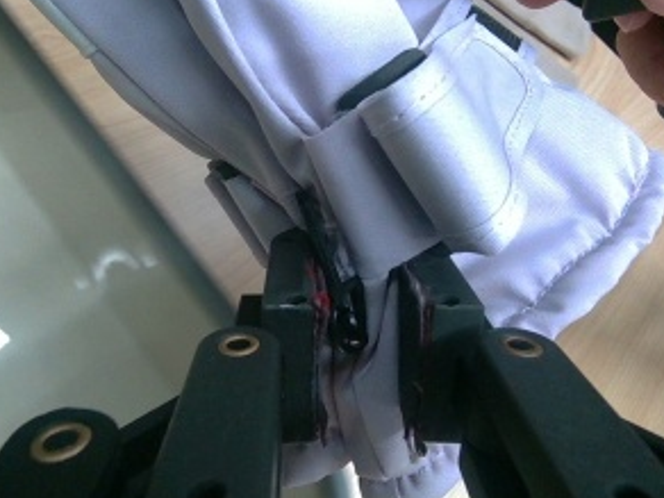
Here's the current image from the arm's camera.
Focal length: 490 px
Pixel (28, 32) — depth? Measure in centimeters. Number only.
25.9

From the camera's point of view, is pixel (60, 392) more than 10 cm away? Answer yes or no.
yes

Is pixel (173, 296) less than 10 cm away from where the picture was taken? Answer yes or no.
no

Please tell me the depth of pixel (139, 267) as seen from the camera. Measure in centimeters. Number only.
22.6

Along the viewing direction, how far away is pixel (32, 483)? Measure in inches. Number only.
2.0

